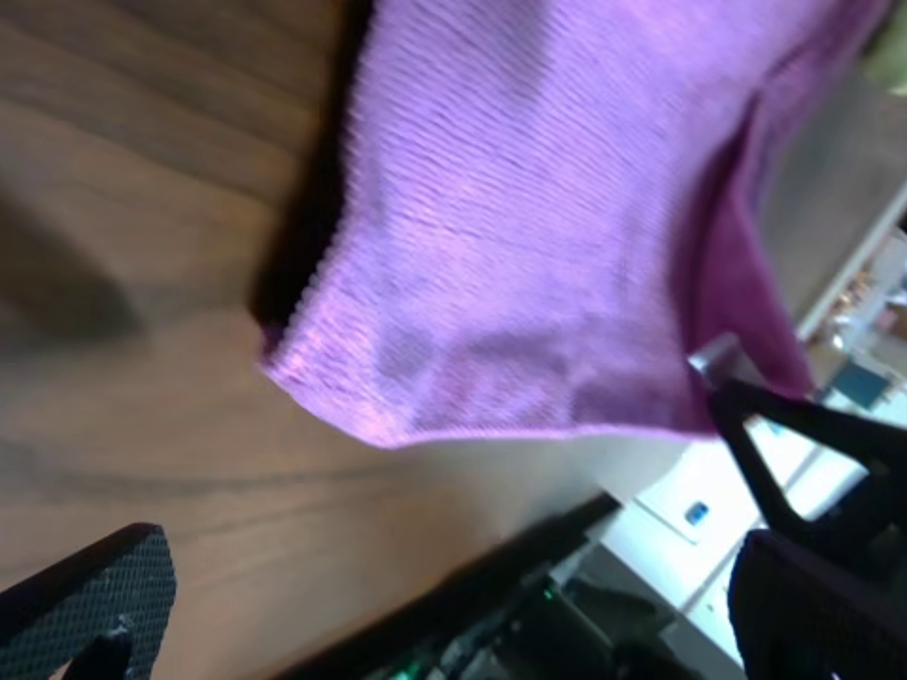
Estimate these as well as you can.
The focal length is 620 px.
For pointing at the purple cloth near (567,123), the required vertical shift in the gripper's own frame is up.
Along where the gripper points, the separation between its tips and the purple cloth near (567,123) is 9.5 centimetres.
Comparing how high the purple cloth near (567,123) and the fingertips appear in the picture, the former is higher.
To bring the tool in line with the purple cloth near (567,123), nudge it right.
